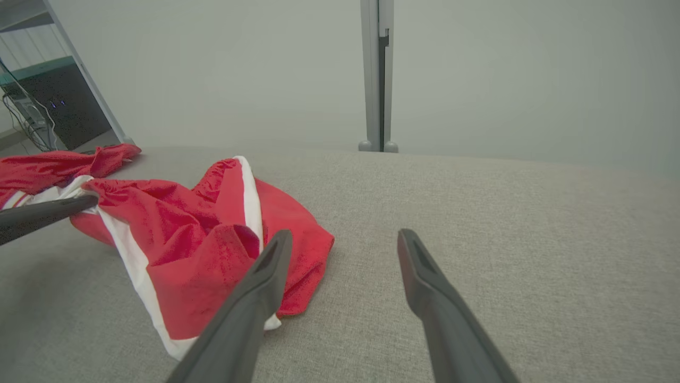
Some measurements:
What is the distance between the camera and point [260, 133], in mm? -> Point [260, 133] lies at roughly 839mm from the camera.
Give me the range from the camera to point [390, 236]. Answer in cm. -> Point [390, 236] sits 25.5cm from the camera.
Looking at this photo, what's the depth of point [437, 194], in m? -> Point [437, 194] appears at a camera distance of 0.306m.
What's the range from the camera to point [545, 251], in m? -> In camera coordinates, point [545, 251] has a depth of 0.228m.
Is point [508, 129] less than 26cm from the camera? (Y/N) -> N
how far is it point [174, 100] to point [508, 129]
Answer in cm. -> Going straight from point [174, 100] to point [508, 129] covers 99.2cm.
